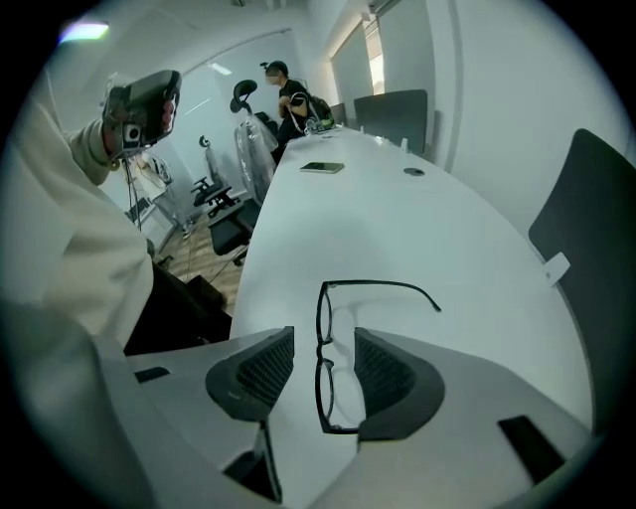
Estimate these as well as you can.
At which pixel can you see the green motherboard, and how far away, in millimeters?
not found
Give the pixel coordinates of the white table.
(417, 229)
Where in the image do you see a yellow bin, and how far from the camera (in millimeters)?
yellow bin not visible
